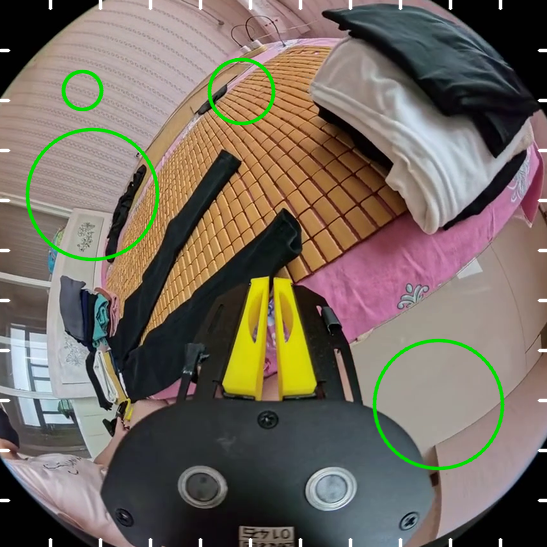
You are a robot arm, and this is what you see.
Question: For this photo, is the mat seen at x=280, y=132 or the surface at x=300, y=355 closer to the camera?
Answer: Pretty sure it's the surface at x=300, y=355.

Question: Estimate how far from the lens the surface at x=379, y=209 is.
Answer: 18.8 cm.

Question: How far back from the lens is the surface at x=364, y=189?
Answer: About 20.0 cm.

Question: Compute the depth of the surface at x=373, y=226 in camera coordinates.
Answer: Around 19.1 cm.

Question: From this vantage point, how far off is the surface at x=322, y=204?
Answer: Roughly 23.0 cm from the viewpoint.

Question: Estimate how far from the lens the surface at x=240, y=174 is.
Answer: Roughly 33.6 cm from the viewpoint.

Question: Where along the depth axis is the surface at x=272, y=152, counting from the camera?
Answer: About 29.8 cm.

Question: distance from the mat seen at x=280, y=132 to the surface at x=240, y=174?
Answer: approx 12.1 cm

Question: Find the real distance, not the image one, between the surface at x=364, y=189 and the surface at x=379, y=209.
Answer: It's about 3.5 cm.

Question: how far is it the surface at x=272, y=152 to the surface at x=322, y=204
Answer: Around 16.7 cm.

